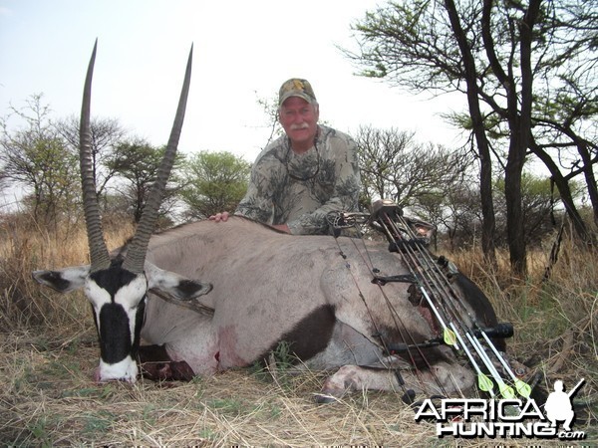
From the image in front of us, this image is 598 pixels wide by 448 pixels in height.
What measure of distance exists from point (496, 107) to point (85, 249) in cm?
575

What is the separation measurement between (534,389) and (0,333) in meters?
3.44

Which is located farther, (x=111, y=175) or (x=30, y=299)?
(x=111, y=175)

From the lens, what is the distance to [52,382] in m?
2.64

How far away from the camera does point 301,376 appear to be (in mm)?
2730

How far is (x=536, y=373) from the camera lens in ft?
7.00

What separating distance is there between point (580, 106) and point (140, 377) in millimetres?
7157

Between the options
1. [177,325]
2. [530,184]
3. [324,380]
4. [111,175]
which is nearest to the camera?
[324,380]

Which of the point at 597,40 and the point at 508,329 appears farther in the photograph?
the point at 597,40

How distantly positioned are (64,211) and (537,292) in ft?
22.6

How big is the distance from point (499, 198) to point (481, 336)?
1643 cm

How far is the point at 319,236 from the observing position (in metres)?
3.30

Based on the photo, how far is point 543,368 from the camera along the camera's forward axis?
8.71 ft

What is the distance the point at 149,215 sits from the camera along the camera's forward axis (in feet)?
9.86

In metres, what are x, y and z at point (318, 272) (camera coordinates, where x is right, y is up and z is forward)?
(0.10, -0.26, 2.87)

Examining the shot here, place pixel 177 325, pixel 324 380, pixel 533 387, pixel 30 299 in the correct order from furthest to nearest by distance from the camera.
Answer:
1. pixel 30 299
2. pixel 177 325
3. pixel 324 380
4. pixel 533 387

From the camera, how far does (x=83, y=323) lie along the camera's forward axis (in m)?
4.08

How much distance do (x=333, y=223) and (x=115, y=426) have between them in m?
1.64

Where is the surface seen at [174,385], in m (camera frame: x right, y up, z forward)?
(-0.64, -0.83, 2.78)

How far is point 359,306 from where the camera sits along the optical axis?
267 cm

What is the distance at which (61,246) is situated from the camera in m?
5.28

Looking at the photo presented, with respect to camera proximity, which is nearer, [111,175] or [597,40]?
[597,40]

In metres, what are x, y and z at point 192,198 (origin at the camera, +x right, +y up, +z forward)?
(-3.82, 0.91, 19.55)
